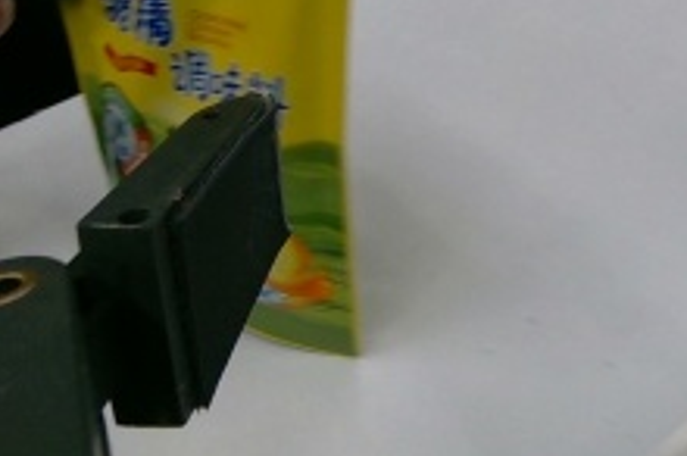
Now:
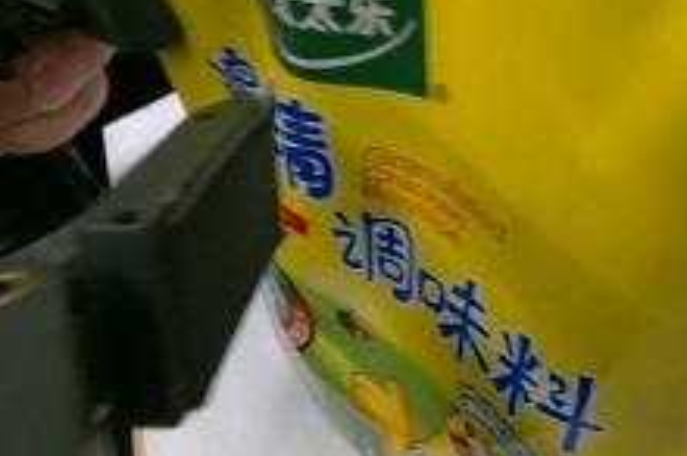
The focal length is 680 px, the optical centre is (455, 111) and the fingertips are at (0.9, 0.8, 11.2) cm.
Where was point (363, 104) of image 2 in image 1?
out of view
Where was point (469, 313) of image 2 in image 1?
[233, 81]
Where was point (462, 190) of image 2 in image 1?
[231, 19]
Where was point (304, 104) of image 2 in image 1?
out of view
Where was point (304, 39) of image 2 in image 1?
out of view
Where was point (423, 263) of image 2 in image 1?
[214, 70]
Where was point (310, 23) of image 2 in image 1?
out of view
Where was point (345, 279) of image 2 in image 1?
[174, 101]
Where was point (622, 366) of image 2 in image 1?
[295, 65]
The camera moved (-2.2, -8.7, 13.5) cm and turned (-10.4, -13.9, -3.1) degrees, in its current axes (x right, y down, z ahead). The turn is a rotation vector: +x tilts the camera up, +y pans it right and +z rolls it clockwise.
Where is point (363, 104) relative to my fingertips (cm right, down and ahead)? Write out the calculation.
Match in image 1: out of view, so can't triangulate
Estimated depth ~ 10.9 cm
Right of the camera = (x - centre x) * depth / focal length = (363 - 455) * 10.9 / 680 = -1.5 cm
Down from the camera = (y - centre y) * depth / focal length = (104 - 111) * 10.9 / 680 = -0.1 cm
From the fingertips = (right, down, depth) - fingertips = (-1.5, -0.1, 10.9) - (0.9, 0.8, 11.2) = (-2.4, -0.9, -0.3) cm
Between the fingers? maybe
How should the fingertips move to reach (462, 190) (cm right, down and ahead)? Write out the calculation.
Match in image 1: (231, 19)
Lens distortion: small
Corrected for the turn = (231, 19) rotated by (10.4, 13.9, 3.1) degrees = (407, -112)
Disparity in y = -112 - 190 = -302 px
Pixels from centre = -112 - 111 = -223 px
Depth = (focal length * move down - pixels from centre * move ahead) / disparity = (680 * (-8.7) - (-223) * 13.5) / (-302) = (-5916 - (-3010.5)) / (-302) = -2905.5 / (-302) = 9.6 cm
Right of the camera = (x - centre x) * depth / focal length = (462 - 455) * 9.6 / 680 = 0.1 cm
Down from the camera = (y - centre y) * depth / focal length = (190 - 111) * 9.6 / 680 = 1.1 cm
From the fingertips = (right, down, depth) - fingertips = (0.1, 1.1, 9.6) - (0.9, 0.8, 11.2) = (-0.8, 0.3, -1.6) cm
Between the fingers? yes
